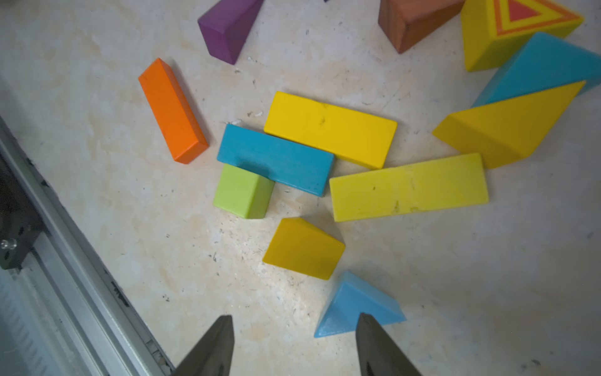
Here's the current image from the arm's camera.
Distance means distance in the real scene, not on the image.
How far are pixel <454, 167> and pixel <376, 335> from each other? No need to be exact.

Roughly 10 centimeters in a straight line.

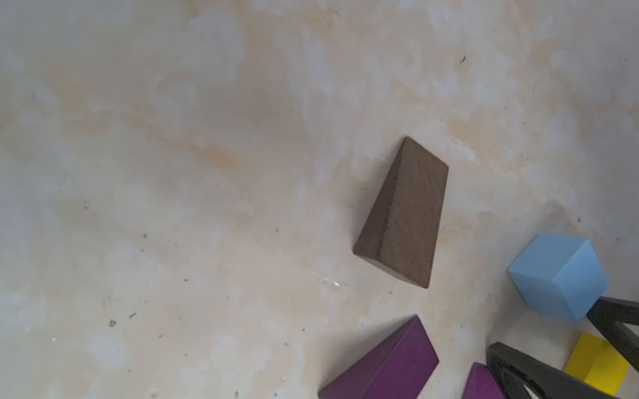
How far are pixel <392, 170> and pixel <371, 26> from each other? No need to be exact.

Roughly 6 centimeters in a straight line.

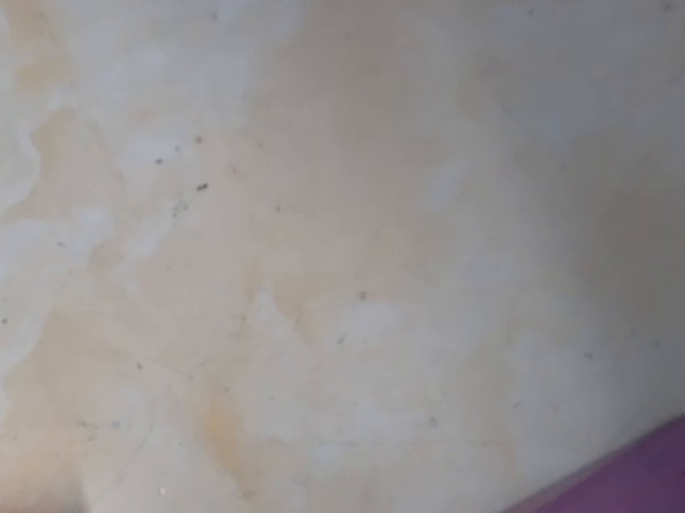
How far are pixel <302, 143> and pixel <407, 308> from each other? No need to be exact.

Roughly 3 centimeters in a straight line.

